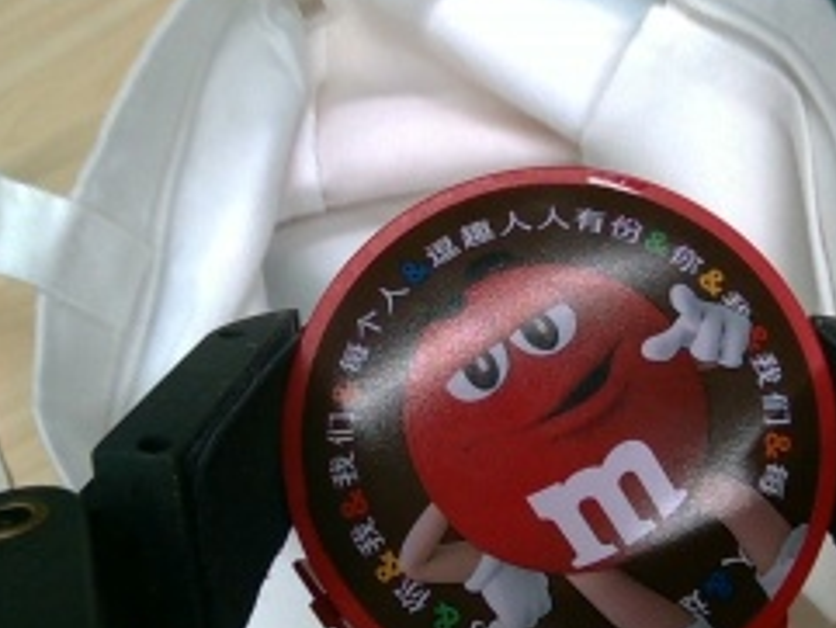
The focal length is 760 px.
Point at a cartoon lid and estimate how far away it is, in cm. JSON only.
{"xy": [560, 459], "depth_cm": 7.7}
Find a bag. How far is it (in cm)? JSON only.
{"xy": [705, 71], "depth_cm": 22.9}
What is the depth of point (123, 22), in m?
0.31
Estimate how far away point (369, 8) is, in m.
0.26
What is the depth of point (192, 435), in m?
0.07
